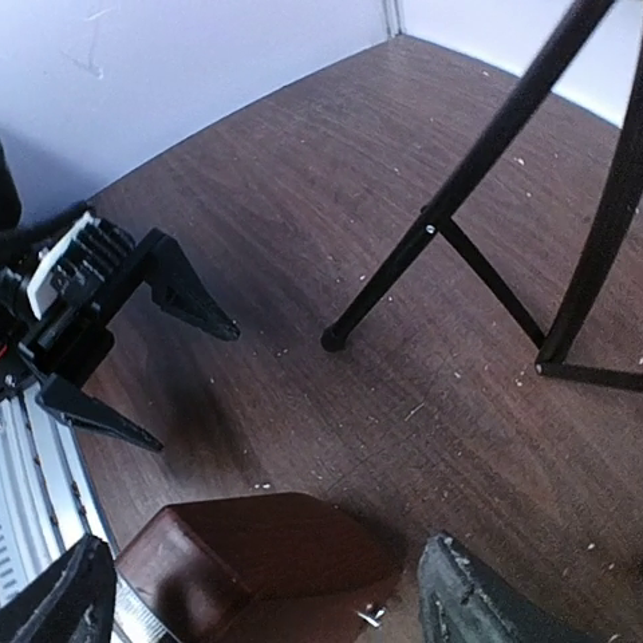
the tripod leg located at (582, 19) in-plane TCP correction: Right 4.3 in, then up 5.5 in
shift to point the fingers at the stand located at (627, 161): Right 6.1 in, then up 3.6 in
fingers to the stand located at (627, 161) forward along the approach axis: 3.7 in
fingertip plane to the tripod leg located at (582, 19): 2.9 in
